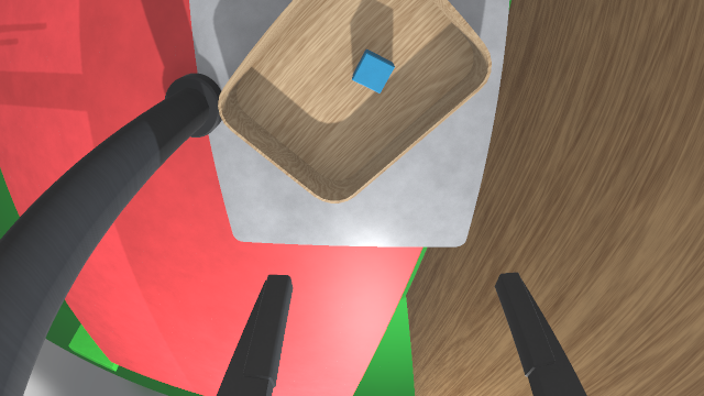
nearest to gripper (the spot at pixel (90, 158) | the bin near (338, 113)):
the spot at pixel (90, 158)
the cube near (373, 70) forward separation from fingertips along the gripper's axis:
29 centimetres
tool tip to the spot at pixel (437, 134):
35 centimetres
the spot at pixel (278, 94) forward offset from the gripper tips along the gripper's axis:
33 centimetres
